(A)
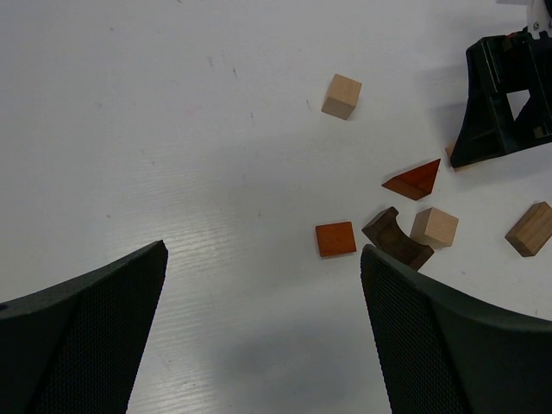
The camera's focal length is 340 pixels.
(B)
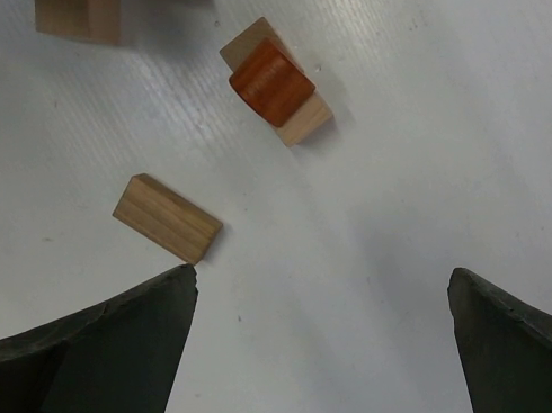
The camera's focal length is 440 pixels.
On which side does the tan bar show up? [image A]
right
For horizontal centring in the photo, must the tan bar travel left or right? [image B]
right
